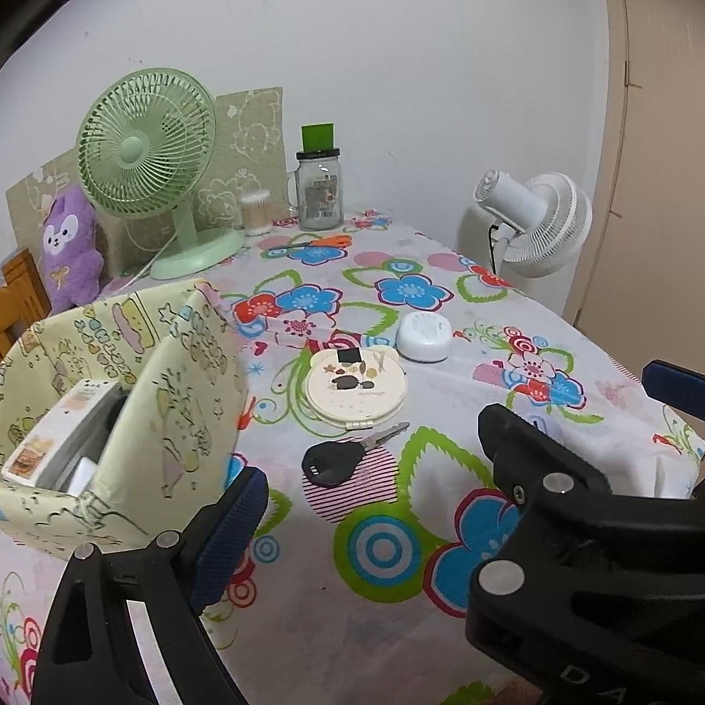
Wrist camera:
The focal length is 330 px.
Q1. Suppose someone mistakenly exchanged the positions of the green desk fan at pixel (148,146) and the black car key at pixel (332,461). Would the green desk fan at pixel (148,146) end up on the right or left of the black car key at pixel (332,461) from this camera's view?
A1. right

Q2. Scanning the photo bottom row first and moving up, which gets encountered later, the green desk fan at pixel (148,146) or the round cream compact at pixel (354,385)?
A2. the green desk fan

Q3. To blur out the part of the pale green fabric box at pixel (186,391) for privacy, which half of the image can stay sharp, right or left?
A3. right

